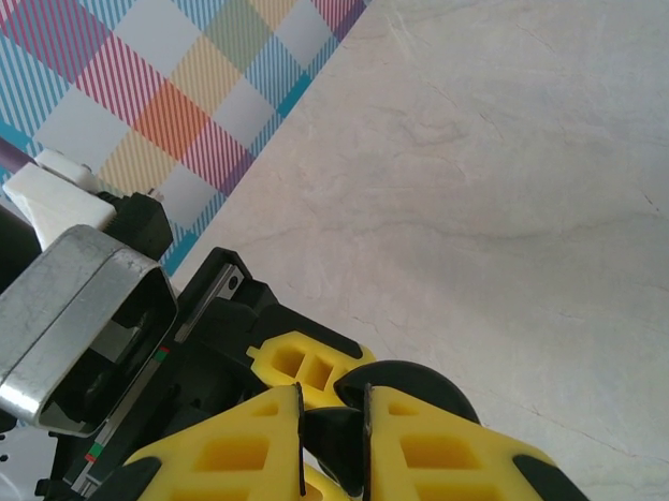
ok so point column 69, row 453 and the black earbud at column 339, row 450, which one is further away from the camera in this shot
point column 69, row 453
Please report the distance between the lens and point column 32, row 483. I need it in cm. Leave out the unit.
35.5
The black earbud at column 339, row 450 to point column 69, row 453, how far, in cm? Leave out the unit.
40.7
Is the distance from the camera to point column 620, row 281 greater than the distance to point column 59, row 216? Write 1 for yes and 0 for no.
1
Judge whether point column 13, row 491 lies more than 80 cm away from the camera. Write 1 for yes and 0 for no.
0
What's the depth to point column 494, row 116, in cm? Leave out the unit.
46.2
